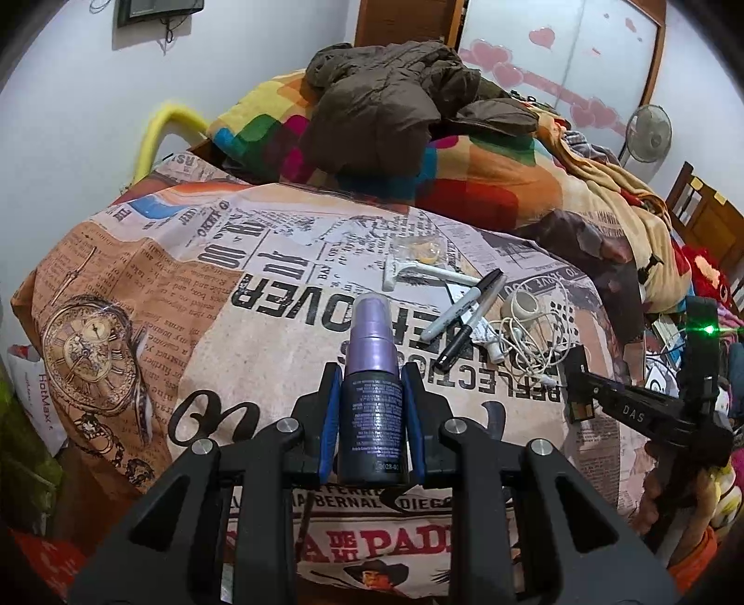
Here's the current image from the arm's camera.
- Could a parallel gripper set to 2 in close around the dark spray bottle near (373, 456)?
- Yes
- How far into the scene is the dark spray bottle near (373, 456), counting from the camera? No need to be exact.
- It's about 0.08 m away.
